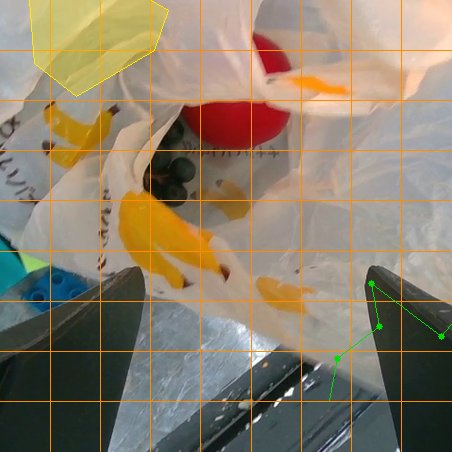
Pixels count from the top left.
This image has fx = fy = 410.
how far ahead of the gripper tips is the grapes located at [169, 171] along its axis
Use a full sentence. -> The along-axis distance from the fingertips to the grapes located at [169, 171] works out to 5.0 in.
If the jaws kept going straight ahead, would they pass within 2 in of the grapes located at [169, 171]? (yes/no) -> no
